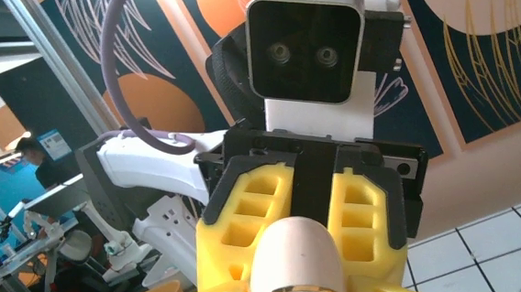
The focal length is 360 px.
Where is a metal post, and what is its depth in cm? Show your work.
Location: (27, 12)
Edge pixels: (39, 49), (59, 35)
Size in pixels = sqrt((59 - 39)^2 + (49 - 35)^2) = 24 px
Real size: about 4.7 cm
Distance from the camera = focal length * real size / size in pixels = 360 * 4.7 / 24 = 70.5 cm
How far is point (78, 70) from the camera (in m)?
0.730
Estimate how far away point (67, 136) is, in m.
0.845
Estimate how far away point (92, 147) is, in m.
0.405
